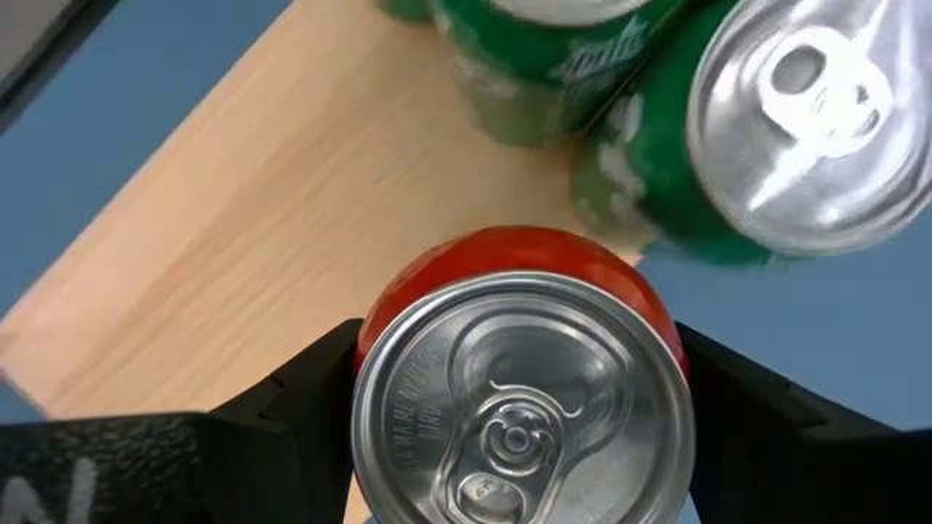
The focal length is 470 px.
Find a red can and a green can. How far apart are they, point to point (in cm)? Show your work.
Red can: pixel (522, 402), depth ≈ 8.2 cm
Green can: pixel (548, 51), depth ≈ 10.1 cm
Difference in the image plane ≈ 7.0 cm
Depth difference = 10.1 - 8.2 = 1.9 cm
Total distance = √(difference in the image plane² + depth difference²) = √(7.0² + 1.9²) = 7.3 cm
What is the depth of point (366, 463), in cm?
8.2
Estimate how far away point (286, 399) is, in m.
0.067
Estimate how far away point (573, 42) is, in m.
0.098
